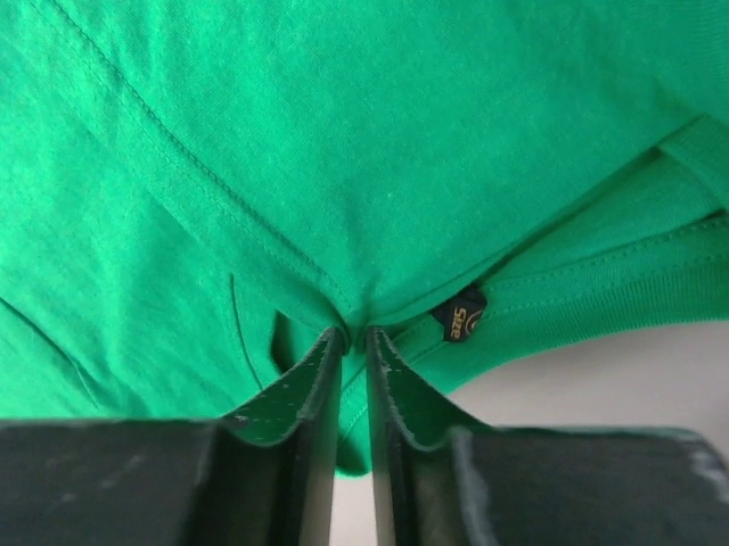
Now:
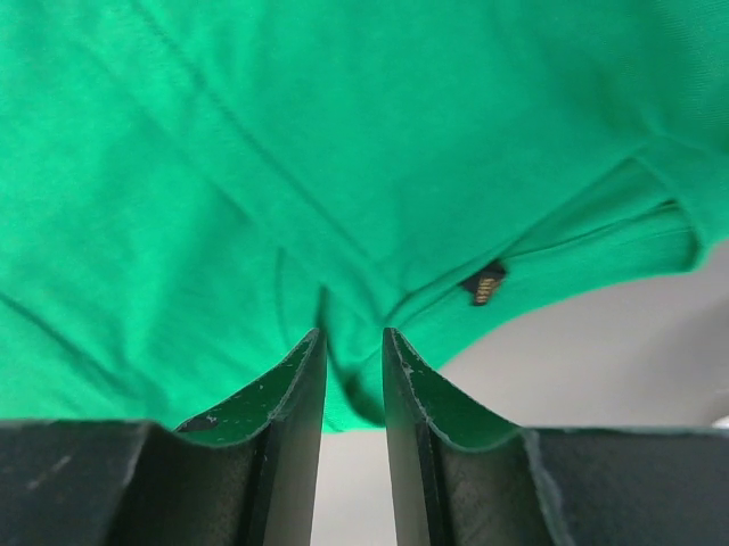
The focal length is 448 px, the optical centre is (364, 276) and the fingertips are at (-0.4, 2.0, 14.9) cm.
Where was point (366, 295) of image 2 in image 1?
[326, 318]
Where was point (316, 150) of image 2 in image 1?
[245, 150]
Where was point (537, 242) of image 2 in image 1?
[524, 266]
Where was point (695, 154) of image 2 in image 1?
out of view
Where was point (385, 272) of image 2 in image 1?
[344, 293]
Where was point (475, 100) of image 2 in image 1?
[424, 78]
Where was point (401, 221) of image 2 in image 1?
[353, 233]
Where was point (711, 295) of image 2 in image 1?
out of view
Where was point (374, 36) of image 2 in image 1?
[289, 6]
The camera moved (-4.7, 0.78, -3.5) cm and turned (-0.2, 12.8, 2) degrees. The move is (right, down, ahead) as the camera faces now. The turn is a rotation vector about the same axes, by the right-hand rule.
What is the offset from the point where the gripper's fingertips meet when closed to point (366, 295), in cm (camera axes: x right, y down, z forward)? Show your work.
Match in image 1: (326, 318)
Lens distortion: small
With the camera's turn undone = (326, 318) rotated by (0.2, -12.8, -2) degrees = (223, 321)
Disparity in x = 223 - 366 = -143 px
Pixels from centre = 223 - 364 = -141 px
Depth = (focal length * move right - pixels from centre * move ahead) / disparity = (448 * (-4.7) - (-141) * (-3.5)) / (-143) = (-2105.6 - 493.5) / (-143) = -2599.1 / (-143) = 18.2 cm
Right of the camera = (x - centre x) * depth / focal length = (366 - 364) * 18.2 / 448 = 0.1 cm
Down from the camera = (y - centre y) * depth / focal length = (295 - 276) * 18.2 / 448 = 0.8 cm
Offset = (right, down, depth) - fingertips = (0.1, 0.8, 18.2) - (-0.4, 2.0, 14.9) = (0.5, -1.2, 3.3) cm
If I closed now, would that point be between the fingertips? no
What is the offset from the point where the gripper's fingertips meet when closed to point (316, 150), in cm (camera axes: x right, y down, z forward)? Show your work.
Match in image 1: (245, 150)
Lens distortion: small
With the camera's turn undone = (245, 150) rotated by (0.2, -12.8, -2) degrees = (124, 143)
Disparity in x = 124 - 316 = -192 px
Pixels from centre = 124 - 364 = -240 px
Depth = (focal length * move right - pixels from centre * move ahead) / disparity = (448 * (-4.7) - (-240) * (-3.5)) / (-192) = (-2105.6 - 840) / (-192) = -2945.6 / (-192) = 15.3 cm
Right of the camera = (x - centre x) * depth / focal length = (316 - 364) * 15.3 / 448 = -1.6 cm
Down from the camera = (y - centre y) * depth / focal length = (150 - 276) * 15.3 / 448 = -4.3 cm
Offset = (right, down, depth) - fingertips = (-1.6, -4.3, 15.3) - (-0.4, 2.0, 14.9) = (-1.2, -6.3, 0.4) cm
If I closed now, would that point be between the fingertips? no
